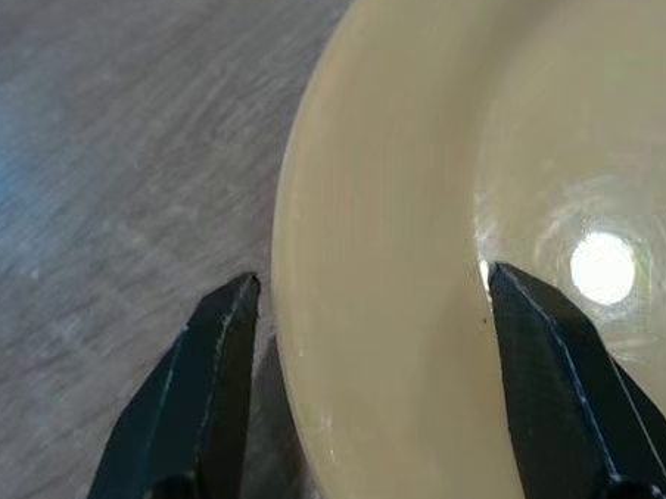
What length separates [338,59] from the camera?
106 millimetres

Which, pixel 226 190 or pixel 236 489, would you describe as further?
pixel 226 190

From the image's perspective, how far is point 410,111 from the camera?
11.1 cm

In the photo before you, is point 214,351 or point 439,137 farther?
point 439,137

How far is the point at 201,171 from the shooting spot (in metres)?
0.141

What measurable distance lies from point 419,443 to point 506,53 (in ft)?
0.261

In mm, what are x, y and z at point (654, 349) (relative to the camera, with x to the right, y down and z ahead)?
(54, 17, 103)

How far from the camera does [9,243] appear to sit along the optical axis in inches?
5.40

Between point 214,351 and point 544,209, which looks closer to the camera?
point 214,351

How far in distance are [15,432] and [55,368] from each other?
0.013 metres

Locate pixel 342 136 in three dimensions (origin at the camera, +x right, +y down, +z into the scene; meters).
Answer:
(0.002, -0.020, 0.104)

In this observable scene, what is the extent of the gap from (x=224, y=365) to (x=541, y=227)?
6.4 cm

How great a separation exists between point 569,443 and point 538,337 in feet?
0.048

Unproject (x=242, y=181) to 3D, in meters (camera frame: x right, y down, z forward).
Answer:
(-0.021, -0.016, 0.140)

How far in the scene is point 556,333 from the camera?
8.2cm

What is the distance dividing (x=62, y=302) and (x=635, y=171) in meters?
0.121

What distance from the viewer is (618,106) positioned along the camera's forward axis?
0.124m

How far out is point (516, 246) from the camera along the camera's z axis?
0.112m

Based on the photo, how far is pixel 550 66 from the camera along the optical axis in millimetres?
126

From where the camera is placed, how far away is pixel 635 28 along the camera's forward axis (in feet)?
0.422
